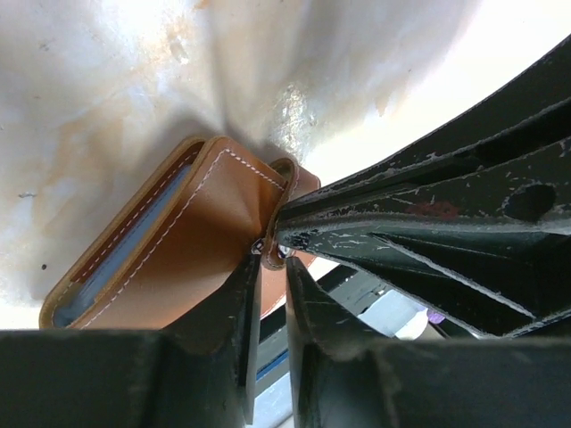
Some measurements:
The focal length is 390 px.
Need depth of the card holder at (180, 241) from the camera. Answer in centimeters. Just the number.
11.7

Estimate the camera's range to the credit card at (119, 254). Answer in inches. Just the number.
4.4

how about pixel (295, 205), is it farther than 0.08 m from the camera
Yes

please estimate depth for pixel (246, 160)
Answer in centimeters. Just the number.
11.5

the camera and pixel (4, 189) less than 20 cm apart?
Yes

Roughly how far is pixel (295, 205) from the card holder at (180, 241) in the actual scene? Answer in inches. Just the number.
1.6

